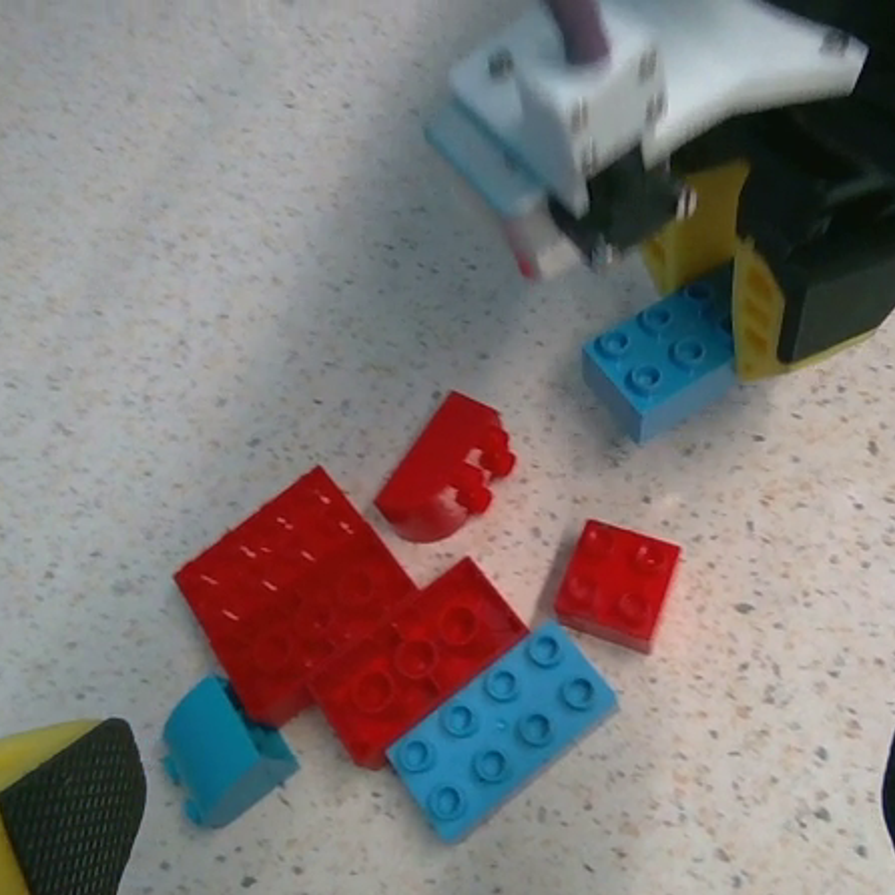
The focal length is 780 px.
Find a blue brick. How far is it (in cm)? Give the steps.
Location: (655, 370)
Opposite edges: (648, 308), (705, 409)
Span in the image = √((705 − 648)² + (409 − 308)²) = 116 px
True span ≈ 3.7 cm
Depth = focal length × true span / span in the image = 780 × 3.7 / 116 = 24.9 cm
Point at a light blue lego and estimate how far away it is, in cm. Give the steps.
Location: (472, 753)
Opposite edges: (416, 801), (587, 661)
Span in the image = √((587 − 416)² + (801 − 661)²) = 221 px
True span ≈ 6.3 cm
Depth = focal length × true span / span in the image = 780 × 6.3 / 221 = 22.2 cm
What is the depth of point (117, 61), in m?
0.435
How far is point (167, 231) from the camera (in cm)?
36.8
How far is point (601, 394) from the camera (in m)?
0.253
